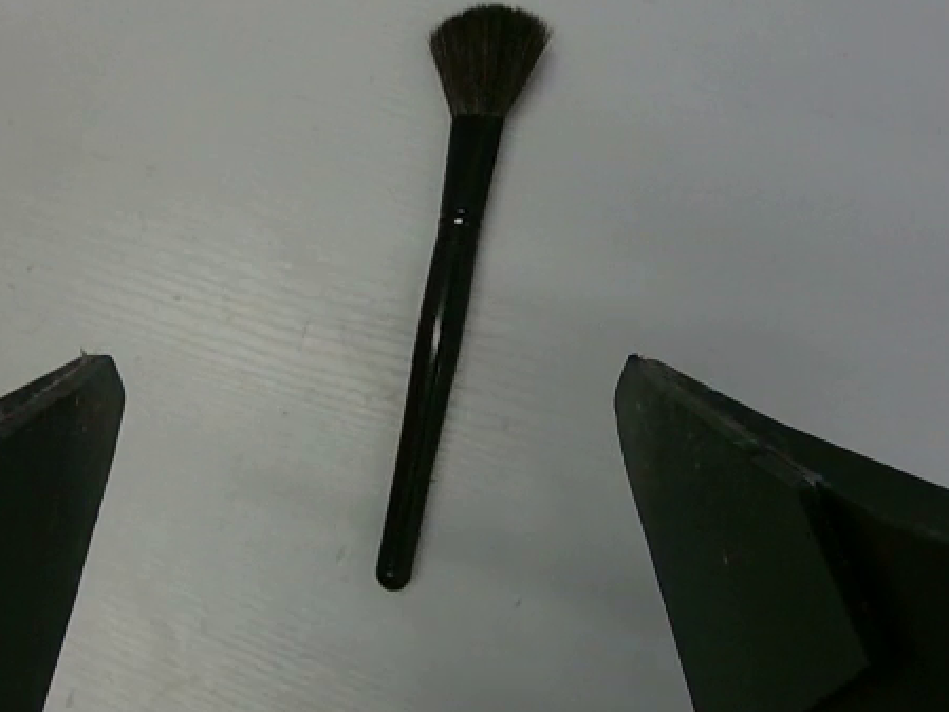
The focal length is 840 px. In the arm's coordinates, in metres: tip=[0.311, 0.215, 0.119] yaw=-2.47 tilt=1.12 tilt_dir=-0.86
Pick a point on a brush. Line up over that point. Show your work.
Brush: at (489, 45)
Where the gripper would land: (396, 423)
Gap right in the image ~ 0.034 m
Gap up in the image ~ 0.123 m
Image right, in the arm's axes = (cos(yaw), sin(yaw)) = (cos(-2.47), sin(-2.47)) = (-0.783, -0.622)
Image up, in the arm's axes = (-sin(yaw), cos(yaw)) = (0.622, -0.783)
Move = gap right * image right + gap up * image up = 0.034 * (-0.783, -0.622) + 0.123 * (0.622, -0.783) = (0.050, -0.117) m
Target = tip + move = (0.311, 0.215) + (0.050, -0.117) = (0.361, 0.098) m
Distance to move = sqrt(0.050**2 + (-0.117)**2) = 0.127 m
Lined up to begin with (within 0.02 m)? 0.127 >= 0.02, so no
